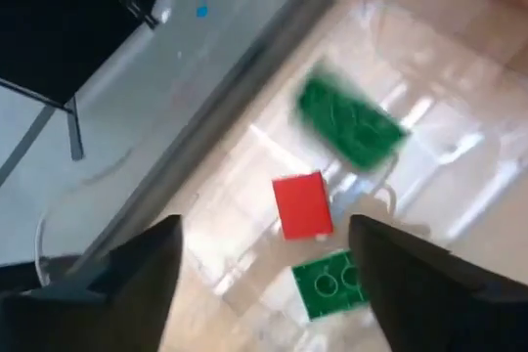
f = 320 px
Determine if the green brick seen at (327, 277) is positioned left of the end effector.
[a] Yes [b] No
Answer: b
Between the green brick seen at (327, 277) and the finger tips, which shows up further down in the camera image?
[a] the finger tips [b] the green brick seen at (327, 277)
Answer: b
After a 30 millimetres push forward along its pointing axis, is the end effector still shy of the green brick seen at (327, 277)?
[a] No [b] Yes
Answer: b
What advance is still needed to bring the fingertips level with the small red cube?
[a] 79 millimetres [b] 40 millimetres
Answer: a
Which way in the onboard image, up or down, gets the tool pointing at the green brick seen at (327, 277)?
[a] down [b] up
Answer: a
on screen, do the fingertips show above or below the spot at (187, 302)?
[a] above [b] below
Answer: a
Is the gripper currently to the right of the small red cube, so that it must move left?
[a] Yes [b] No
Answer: b
